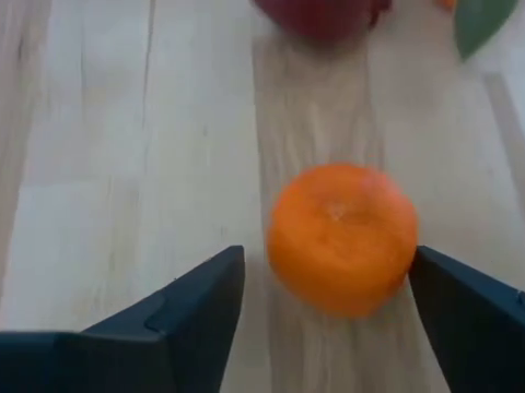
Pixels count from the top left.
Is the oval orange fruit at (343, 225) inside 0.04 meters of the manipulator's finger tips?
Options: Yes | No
Yes
